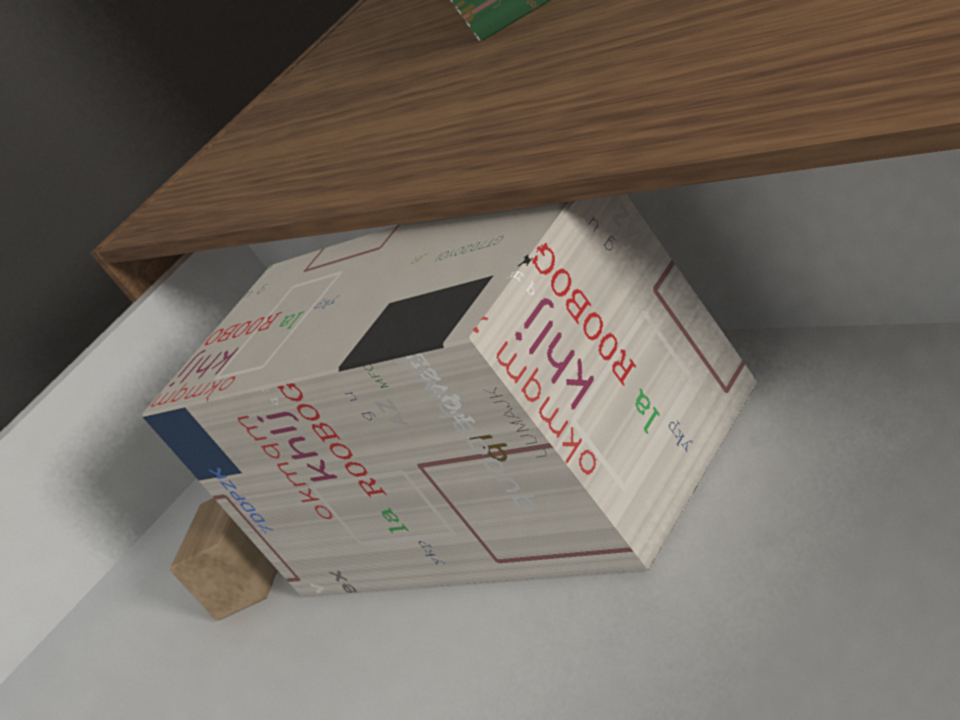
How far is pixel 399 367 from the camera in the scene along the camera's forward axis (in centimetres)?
38.9

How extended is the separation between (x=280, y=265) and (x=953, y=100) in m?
0.237

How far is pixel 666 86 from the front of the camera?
15.45 inches

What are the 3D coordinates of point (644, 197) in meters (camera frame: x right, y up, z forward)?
(0.041, 0.041, 0.444)

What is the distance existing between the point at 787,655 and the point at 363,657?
136mm

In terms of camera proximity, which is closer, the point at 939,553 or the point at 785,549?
the point at 939,553

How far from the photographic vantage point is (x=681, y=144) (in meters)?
0.360

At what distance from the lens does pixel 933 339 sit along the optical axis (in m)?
0.400

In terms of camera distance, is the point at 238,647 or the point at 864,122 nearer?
the point at 864,122

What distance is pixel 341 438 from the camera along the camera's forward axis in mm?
422

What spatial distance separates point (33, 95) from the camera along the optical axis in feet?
2.613

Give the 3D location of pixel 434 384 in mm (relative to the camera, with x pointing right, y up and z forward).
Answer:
(-10, -5, 387)

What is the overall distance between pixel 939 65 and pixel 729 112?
0.053 meters

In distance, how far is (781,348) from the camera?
1.438ft

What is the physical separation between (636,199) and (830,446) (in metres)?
0.090

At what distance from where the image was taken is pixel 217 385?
0.445 m

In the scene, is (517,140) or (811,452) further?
(517,140)
